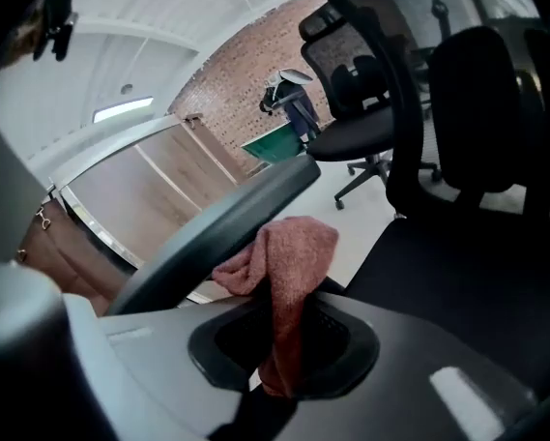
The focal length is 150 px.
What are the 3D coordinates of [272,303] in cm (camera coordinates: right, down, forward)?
(-0.3, 5.6, 9.2)

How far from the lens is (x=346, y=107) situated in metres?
0.715

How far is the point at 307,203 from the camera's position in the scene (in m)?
1.196

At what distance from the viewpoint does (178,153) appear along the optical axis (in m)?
0.657

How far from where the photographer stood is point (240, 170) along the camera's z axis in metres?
1.119

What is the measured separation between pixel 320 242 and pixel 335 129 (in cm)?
83.5

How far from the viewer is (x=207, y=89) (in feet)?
6.847

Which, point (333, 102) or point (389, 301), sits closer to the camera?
point (389, 301)

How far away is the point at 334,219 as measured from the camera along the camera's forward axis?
2.915ft

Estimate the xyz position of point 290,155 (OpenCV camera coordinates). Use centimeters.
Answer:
(24.8, -109.3, 230.0)

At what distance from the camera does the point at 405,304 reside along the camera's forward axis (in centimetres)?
12.3

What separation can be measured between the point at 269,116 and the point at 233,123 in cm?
71.8

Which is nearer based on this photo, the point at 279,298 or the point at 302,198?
the point at 279,298

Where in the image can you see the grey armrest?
(219,226)

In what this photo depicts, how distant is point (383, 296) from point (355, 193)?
0.908m

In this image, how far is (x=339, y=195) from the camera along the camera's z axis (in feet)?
2.834

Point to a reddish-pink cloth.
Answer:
(290,257)

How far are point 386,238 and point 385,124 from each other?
1.689 ft

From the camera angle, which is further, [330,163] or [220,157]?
[330,163]
